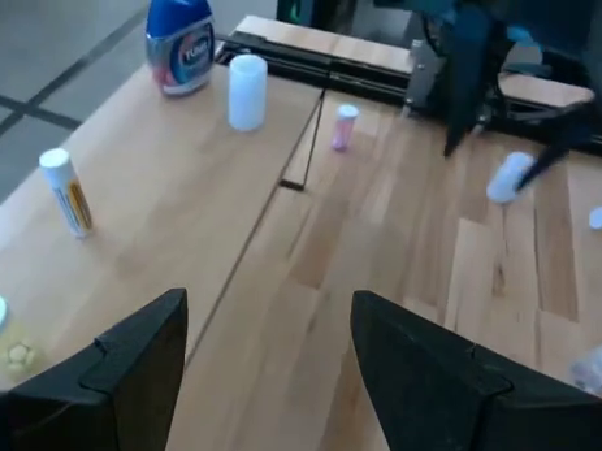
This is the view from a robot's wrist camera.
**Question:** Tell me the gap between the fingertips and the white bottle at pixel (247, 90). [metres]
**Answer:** About 0.292 m from the white bottle at pixel (247, 90).

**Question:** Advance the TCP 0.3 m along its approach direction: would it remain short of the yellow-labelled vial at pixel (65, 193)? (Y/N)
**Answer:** N

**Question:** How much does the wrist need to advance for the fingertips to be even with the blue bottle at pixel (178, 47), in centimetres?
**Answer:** Estimated 32.6 cm.

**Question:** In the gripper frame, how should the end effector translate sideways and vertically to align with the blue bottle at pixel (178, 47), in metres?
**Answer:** The alignment correction needed for the blue bottle at pixel (178, 47) in the gripper's own frame is 0.067 m left and 0.088 m up.

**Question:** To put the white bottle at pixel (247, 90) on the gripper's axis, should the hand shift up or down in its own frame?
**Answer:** In gripper coordinates, pointing straight at the white bottle at pixel (247, 90) requires the gripper to move up.

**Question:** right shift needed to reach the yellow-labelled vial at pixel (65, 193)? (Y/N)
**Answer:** N

